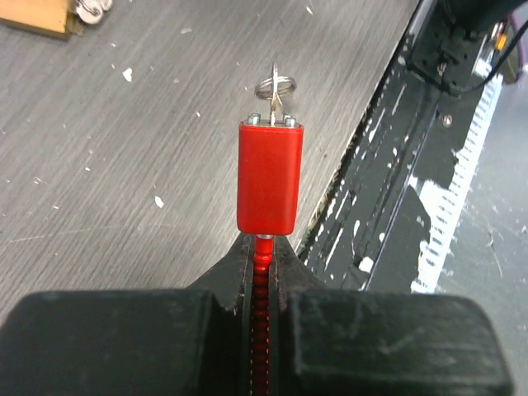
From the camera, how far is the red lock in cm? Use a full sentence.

The camera sees the red lock at a depth of 8.6 cm.

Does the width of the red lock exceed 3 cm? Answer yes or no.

no

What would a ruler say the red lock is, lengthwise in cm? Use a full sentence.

Measured end to end, the red lock is approximately 3.0 cm.

